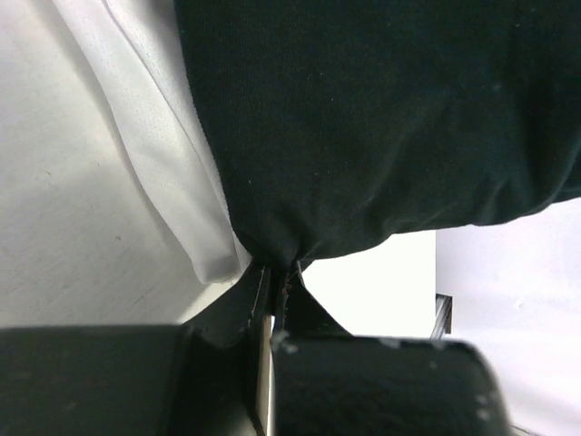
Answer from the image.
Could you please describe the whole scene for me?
A black gripper at the bottom of the view is pinching the lower end of a dark piece of fabric, which spreads out toward the top of the photo. A strip of white fabric hangs beside it on the left. The background is mostly pale, with bright white and light grey areas.
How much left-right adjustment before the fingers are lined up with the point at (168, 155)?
Left by 3.4 centimeters
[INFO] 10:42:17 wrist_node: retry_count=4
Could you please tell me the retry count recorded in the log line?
4
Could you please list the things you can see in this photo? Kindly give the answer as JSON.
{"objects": ["dark cloth", "white cloth", "black gripper fingers", "pale surface"]}
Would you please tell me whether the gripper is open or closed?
Closed, gripping dark fabric.
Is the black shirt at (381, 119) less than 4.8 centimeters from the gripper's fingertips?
Nope
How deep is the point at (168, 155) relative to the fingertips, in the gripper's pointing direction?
0.8 centimeters
